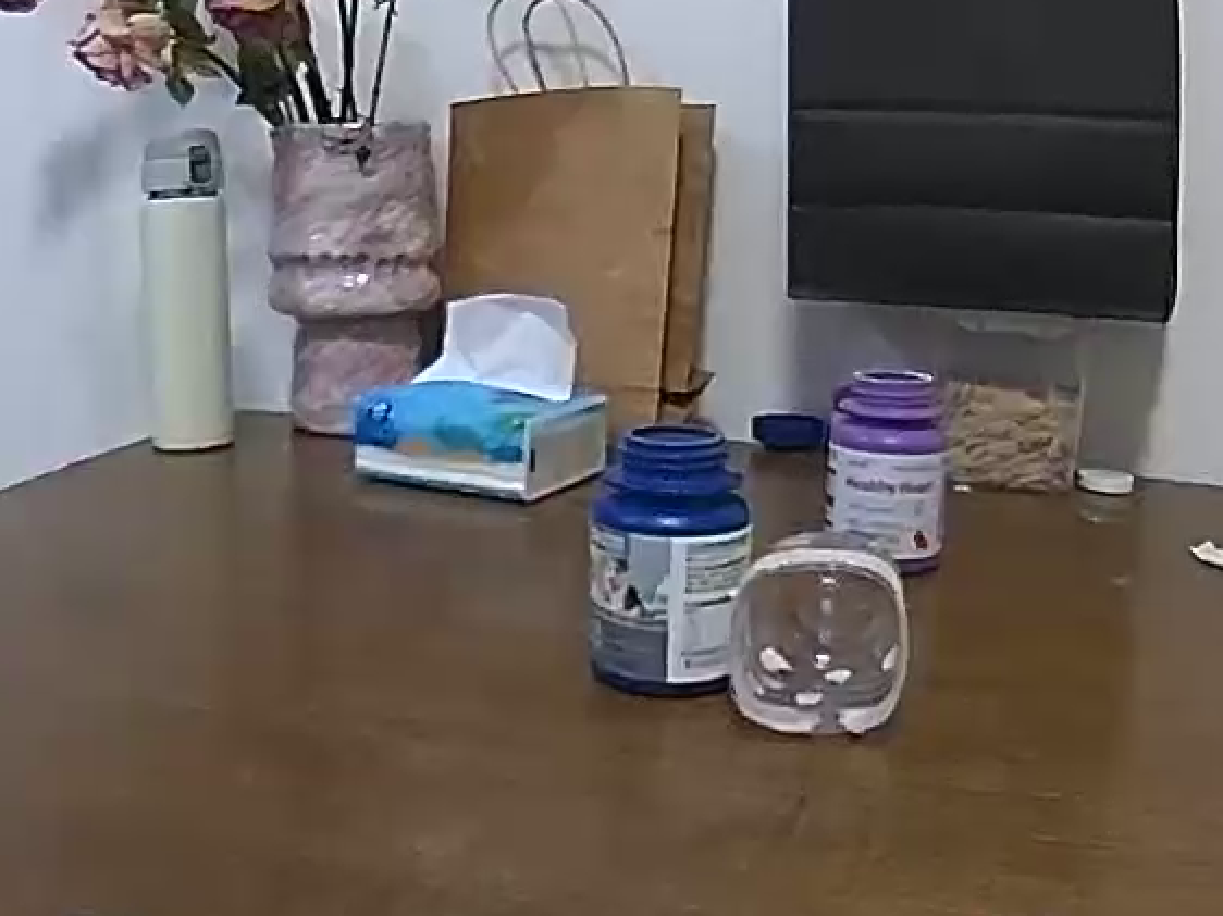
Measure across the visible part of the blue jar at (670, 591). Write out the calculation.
Real size ~ 10.8 cm
Edges: (670, 423), (670, 697)
Size in pixels = 697 - 423 = 274 px
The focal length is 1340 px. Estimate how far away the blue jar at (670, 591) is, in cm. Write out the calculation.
Depth = focal length * real size / size in pixels = 1340 * 10.8 / 274 = 52.8 cm
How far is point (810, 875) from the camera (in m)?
0.40
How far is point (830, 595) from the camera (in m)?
0.48
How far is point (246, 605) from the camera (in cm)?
63.8
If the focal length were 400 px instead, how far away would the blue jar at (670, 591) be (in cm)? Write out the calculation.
Depth = focal length * real size / size in pixels = 400 * 10.8 / 274 = 15.8 cm
